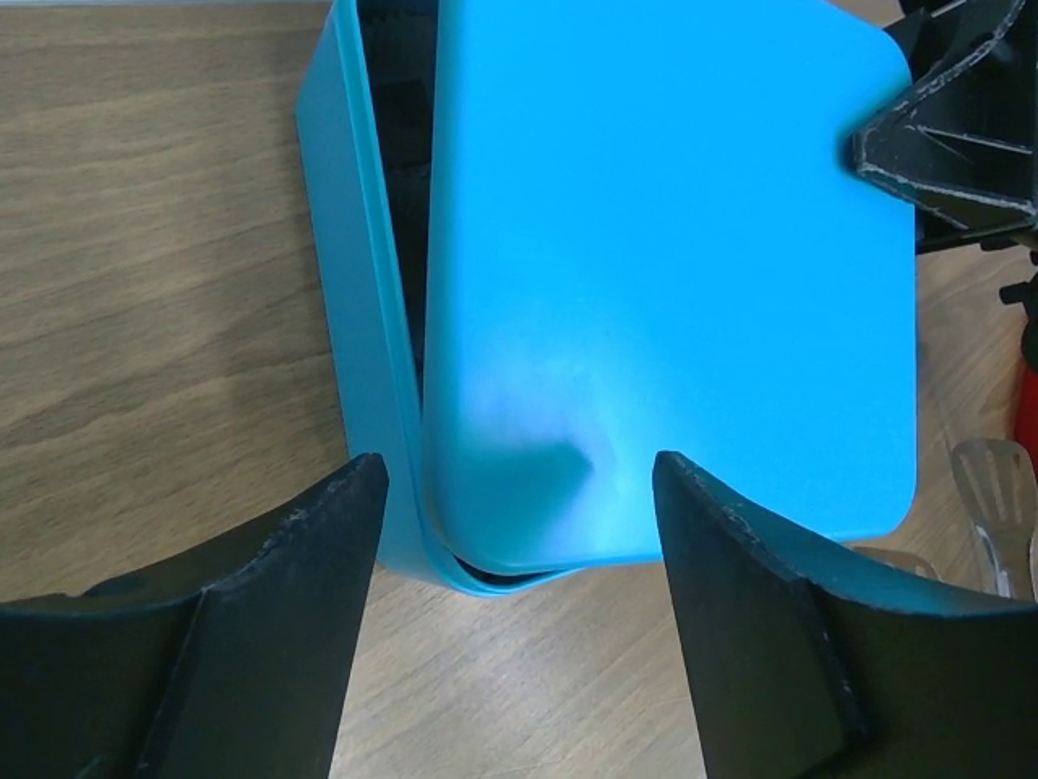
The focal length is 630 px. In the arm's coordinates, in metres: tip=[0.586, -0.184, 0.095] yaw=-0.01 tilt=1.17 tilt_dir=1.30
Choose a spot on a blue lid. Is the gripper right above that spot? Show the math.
Blue lid: at (665, 271)
Spot straight below the gripper: (509, 468)
Gap right in the image: about 0.044 m
Gap up in the image: about 0.055 m
Image right, in the arm's axes = (cos(yaw), sin(yaw)) = (cos(-0.01), sin(-0.01)) = (1.000, -0.010)
Image up, in the arm's axes = (-sin(yaw), cos(yaw)) = (0.010, 1.000)
Move = gap right * image right + gap up * image up = 0.044 * (1.000, -0.010) + 0.055 * (0.010, 1.000) = (0.045, 0.055) m
Target = tip + move = (0.586, -0.184) + (0.045, 0.055) = (0.631, -0.129) m
Length of the move = sqrt(0.045^2 + 0.055^2) = 0.071 m
Lined up (within 0.02 m)? 0.071 >= 0.02, so no
